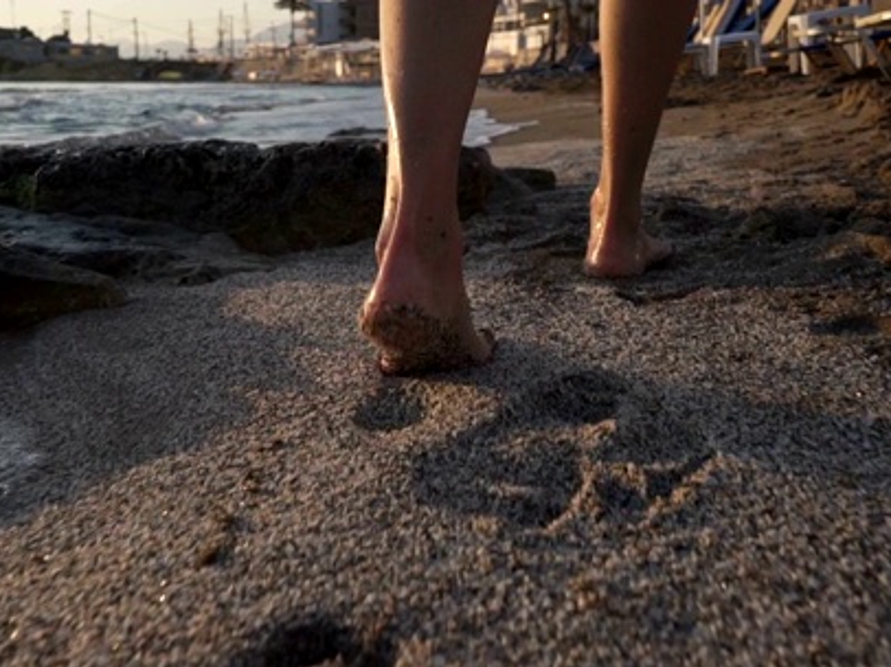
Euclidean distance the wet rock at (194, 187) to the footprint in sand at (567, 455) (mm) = 1044
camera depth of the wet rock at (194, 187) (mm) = 1567
